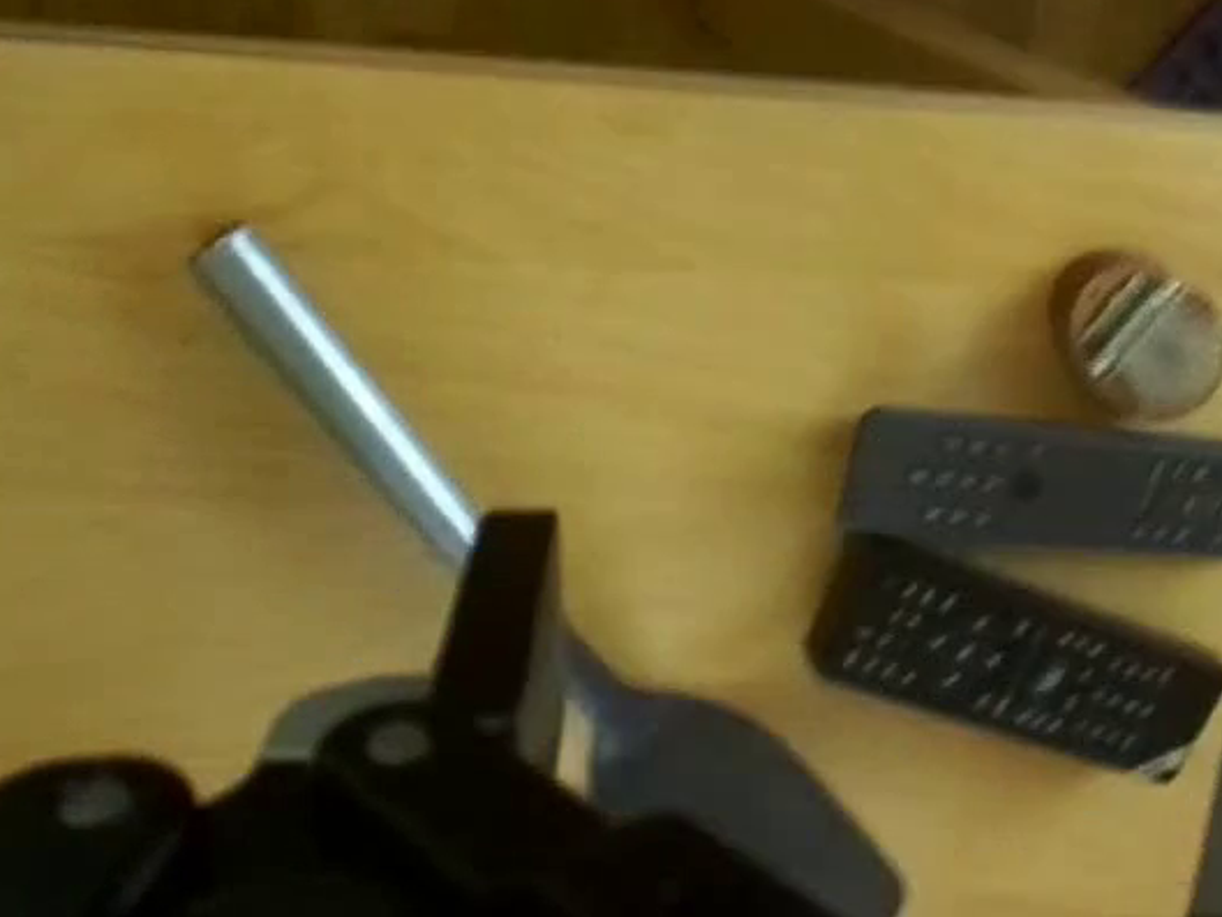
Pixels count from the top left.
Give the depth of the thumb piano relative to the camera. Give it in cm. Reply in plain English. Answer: The camera sees the thumb piano at a depth of 55.1 cm.
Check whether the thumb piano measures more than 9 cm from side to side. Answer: no
